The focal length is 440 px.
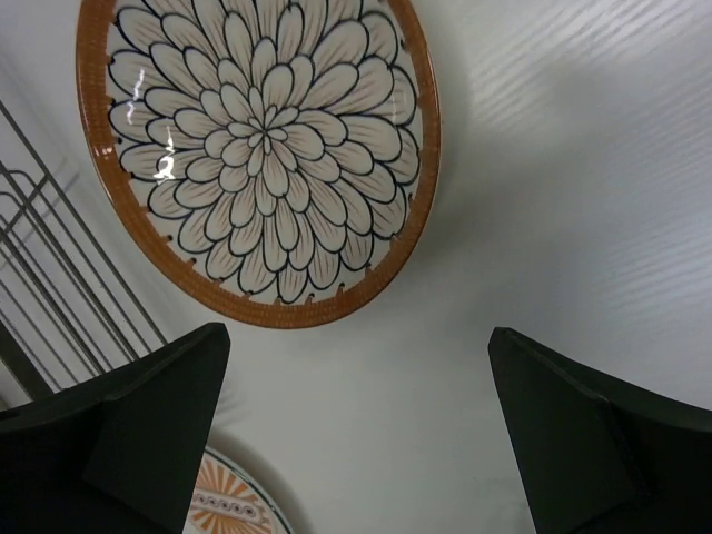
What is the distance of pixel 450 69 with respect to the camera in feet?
0.630

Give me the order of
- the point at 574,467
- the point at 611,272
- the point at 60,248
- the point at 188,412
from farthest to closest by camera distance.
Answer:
the point at 60,248 → the point at 611,272 → the point at 188,412 → the point at 574,467

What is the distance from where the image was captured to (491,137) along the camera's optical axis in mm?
195

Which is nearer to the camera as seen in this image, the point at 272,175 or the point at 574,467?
the point at 574,467

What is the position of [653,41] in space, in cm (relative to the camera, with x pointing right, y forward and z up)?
(10.8, 16.2, 8.6)

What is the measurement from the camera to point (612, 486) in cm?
7.7

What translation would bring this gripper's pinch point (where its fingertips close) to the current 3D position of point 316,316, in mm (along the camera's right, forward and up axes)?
(-22, 83, -2)

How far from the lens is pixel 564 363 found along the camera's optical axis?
10.6 centimetres

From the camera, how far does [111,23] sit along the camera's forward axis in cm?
22.3

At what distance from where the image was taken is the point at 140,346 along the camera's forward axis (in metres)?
0.351

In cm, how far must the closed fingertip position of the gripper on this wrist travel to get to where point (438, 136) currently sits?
8.4

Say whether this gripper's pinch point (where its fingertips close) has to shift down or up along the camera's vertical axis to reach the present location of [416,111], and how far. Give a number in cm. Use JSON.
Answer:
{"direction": "up", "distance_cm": 8.8}

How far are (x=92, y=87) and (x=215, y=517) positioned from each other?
37.1 cm

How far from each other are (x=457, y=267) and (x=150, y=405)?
0.162 m

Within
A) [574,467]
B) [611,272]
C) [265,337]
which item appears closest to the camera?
[574,467]

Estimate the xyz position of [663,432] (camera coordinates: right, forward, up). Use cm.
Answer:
(4.4, 6.4, -2.4)

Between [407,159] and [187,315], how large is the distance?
0.677 feet

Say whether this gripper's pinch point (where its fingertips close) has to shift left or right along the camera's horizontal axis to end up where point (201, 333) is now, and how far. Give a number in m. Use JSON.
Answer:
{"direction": "left", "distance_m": 0.046}

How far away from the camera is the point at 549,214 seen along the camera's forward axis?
0.198m

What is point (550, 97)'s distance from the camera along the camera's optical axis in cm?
18.1

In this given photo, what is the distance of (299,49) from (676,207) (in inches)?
7.20

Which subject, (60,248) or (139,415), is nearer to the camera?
(139,415)

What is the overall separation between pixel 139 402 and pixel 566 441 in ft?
0.300

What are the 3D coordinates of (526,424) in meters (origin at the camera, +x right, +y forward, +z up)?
(0.044, 0.116, -0.041)

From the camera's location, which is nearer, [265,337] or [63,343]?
[265,337]

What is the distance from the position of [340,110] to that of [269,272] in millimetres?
100

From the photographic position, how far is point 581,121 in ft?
0.590
